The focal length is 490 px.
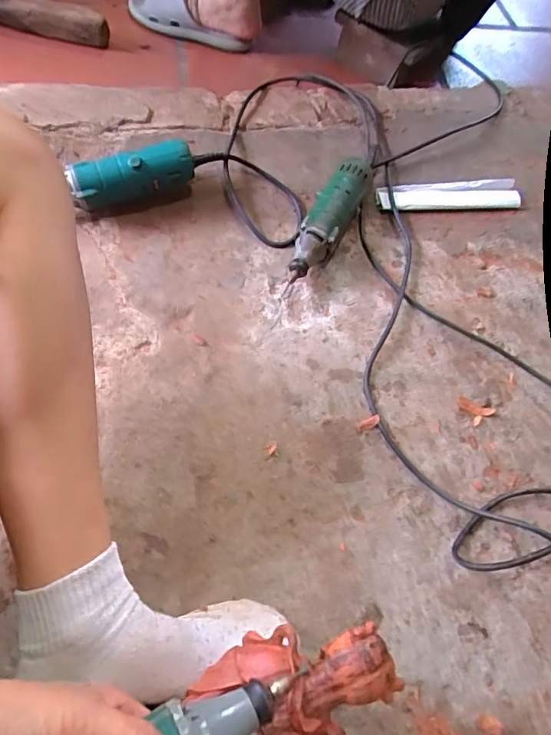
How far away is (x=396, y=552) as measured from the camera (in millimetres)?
477

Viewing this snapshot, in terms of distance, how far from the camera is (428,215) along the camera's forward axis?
66.5 cm

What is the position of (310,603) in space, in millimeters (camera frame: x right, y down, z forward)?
(33, 220, 453)

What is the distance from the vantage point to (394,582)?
0.465 meters

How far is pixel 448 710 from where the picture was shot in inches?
16.55

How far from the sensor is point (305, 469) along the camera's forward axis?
1.674 feet

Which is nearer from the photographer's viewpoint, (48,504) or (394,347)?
(48,504)

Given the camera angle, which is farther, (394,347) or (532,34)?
(532,34)

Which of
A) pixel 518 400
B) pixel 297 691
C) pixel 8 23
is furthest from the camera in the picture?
pixel 8 23

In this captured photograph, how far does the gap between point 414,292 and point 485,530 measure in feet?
0.951

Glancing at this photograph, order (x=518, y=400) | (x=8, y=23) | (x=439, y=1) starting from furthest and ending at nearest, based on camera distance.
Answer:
1. (x=8, y=23)
2. (x=439, y=1)
3. (x=518, y=400)

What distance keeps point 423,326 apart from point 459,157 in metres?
0.302

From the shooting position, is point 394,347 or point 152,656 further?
point 394,347

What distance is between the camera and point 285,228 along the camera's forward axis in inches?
25.39

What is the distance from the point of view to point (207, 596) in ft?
1.471

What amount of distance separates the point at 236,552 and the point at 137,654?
0.464ft

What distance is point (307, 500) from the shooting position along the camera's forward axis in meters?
0.496

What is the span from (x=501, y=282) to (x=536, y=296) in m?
0.048

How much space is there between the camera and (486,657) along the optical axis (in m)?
0.440

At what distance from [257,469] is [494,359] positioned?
31.4cm

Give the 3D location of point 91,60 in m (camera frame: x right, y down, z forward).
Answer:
(-0.347, -0.580, 0.918)

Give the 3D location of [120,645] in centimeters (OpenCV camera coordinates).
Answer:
(-10.8, 19.4, 33.8)

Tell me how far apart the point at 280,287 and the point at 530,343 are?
31.4 centimetres
